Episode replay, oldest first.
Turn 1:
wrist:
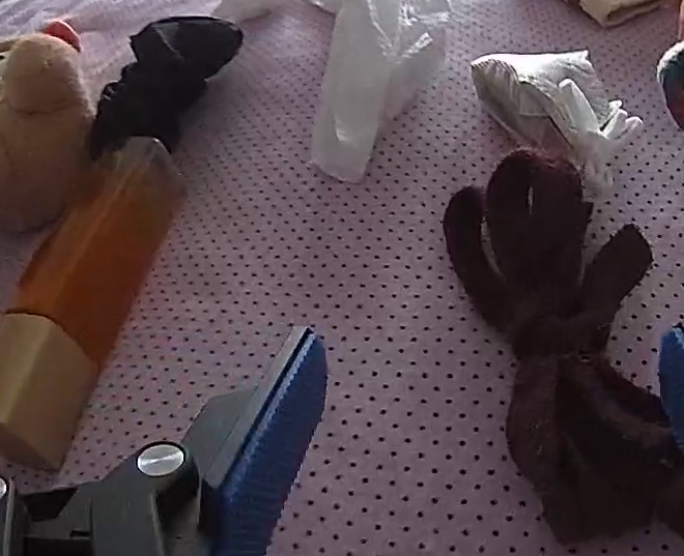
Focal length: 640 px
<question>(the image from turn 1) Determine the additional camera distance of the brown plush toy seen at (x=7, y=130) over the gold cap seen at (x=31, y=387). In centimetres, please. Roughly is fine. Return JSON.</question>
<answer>{"result_cm": 6}</answer>
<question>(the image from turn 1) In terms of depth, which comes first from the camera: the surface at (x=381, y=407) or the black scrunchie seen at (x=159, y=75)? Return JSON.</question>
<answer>{"result": "surface at (x=381, y=407)"}</answer>
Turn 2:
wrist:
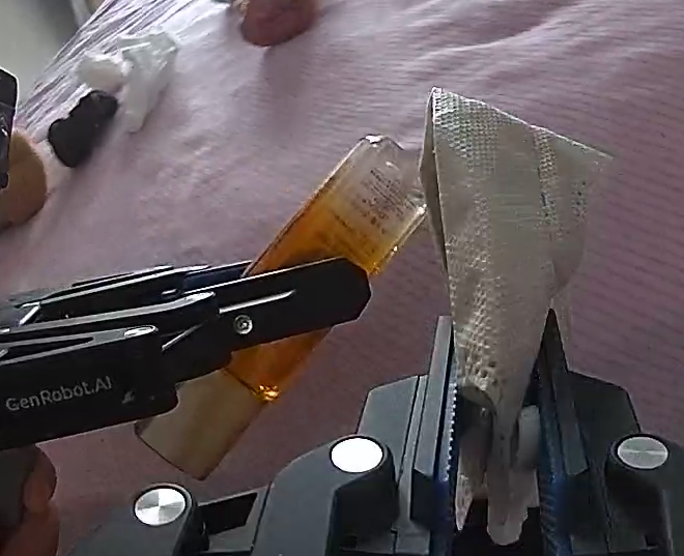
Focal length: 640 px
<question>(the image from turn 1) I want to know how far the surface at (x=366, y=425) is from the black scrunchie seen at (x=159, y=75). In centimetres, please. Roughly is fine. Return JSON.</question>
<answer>{"result_cm": 16}</answer>
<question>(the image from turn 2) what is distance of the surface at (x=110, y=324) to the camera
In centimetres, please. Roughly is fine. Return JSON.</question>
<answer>{"result_cm": 16}</answer>
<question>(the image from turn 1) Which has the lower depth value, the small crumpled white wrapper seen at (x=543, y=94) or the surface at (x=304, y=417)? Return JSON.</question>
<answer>{"result": "surface at (x=304, y=417)"}</answer>
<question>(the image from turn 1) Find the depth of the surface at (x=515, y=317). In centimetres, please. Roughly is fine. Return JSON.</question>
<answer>{"result_cm": 15}</answer>
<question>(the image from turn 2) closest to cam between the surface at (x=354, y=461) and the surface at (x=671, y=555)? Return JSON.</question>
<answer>{"result": "surface at (x=671, y=555)"}</answer>
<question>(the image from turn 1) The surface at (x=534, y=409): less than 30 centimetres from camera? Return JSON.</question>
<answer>{"result": true}</answer>
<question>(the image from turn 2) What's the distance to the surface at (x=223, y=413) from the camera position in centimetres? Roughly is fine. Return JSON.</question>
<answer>{"result_cm": 19}</answer>
